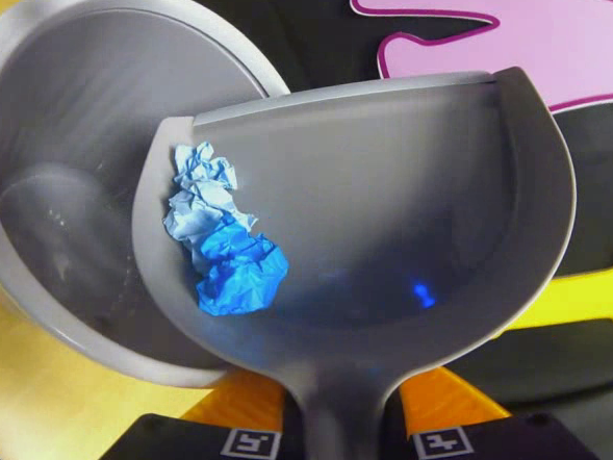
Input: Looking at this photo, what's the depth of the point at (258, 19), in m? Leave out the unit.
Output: 0.292
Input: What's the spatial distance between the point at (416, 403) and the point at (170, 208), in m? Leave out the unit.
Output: 0.156
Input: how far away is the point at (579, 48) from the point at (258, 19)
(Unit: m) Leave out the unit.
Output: 0.330
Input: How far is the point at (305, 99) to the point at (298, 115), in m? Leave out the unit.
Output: 0.011
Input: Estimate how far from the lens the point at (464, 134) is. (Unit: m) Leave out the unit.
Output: 0.147
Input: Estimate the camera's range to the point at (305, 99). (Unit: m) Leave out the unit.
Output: 0.171
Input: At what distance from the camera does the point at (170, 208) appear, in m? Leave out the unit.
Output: 0.172
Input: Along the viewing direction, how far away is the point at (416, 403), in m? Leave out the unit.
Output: 0.092
